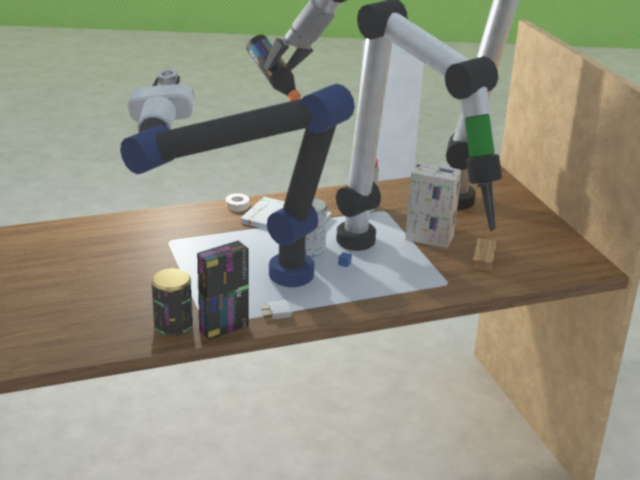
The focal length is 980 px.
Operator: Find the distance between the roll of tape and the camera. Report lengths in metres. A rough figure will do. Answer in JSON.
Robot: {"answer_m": 2.3}
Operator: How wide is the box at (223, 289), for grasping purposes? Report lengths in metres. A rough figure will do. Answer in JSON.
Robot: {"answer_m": 0.1}
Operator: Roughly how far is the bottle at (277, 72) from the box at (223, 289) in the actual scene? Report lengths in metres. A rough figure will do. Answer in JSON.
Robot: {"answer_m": 0.7}
